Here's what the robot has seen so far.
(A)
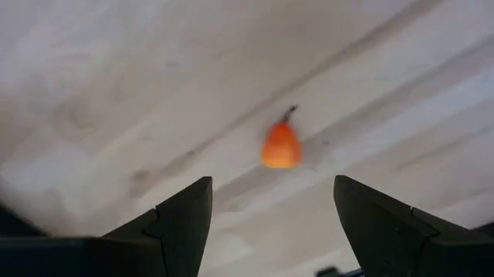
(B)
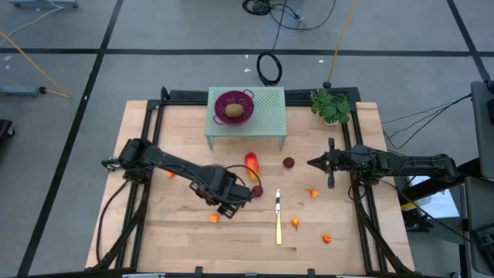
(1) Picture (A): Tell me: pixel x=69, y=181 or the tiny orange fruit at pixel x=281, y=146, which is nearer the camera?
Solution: The tiny orange fruit at pixel x=281, y=146, it seems.
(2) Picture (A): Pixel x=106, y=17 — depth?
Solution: 16.9 cm or so.
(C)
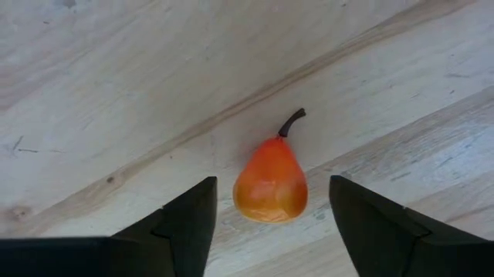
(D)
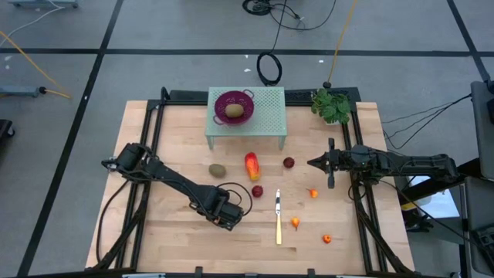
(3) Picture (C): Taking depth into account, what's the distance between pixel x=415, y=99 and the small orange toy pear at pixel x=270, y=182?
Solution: I'd say 7.2 cm.
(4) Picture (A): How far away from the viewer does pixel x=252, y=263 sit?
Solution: It's roughly 29.7 cm from the lens.
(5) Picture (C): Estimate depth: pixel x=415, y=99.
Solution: The depth is 10.6 cm.
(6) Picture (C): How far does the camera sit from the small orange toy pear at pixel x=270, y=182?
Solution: The camera is 9.9 cm from the small orange toy pear at pixel x=270, y=182.
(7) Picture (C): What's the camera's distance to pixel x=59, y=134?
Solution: 11.3 cm from the camera.
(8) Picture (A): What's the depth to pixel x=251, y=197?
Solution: 24.3 cm, roughly.
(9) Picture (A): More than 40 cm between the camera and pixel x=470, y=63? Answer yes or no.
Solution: no
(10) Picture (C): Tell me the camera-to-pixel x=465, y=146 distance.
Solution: Roughly 11.6 cm.
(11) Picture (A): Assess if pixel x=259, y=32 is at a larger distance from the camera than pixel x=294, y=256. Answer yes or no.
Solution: no
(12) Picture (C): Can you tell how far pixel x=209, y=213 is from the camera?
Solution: About 8.9 cm from the camera.
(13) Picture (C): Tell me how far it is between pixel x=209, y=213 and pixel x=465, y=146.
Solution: My estimate is 12.1 cm.
